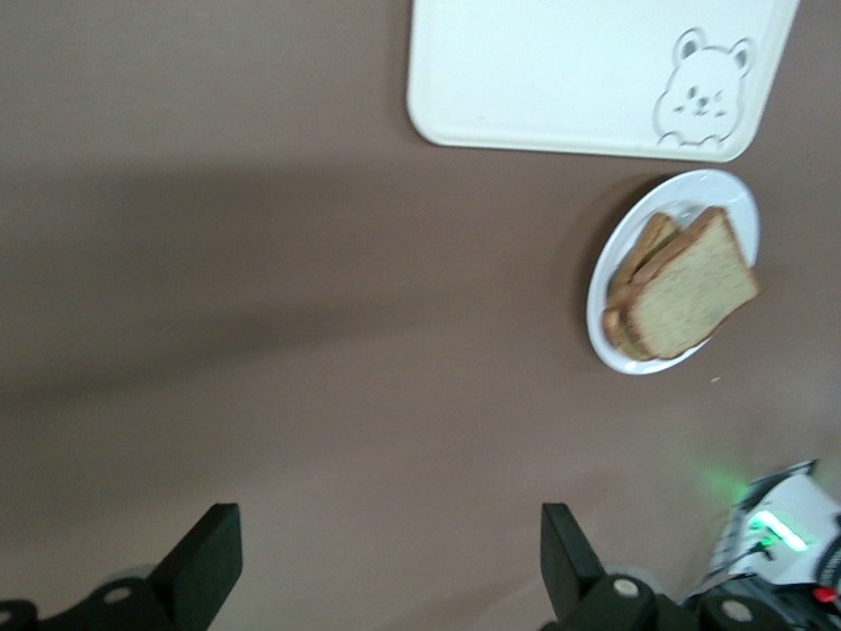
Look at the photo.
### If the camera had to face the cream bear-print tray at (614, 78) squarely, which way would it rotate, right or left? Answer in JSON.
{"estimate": "right"}

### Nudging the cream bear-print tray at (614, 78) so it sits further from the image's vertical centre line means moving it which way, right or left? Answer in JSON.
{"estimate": "right"}

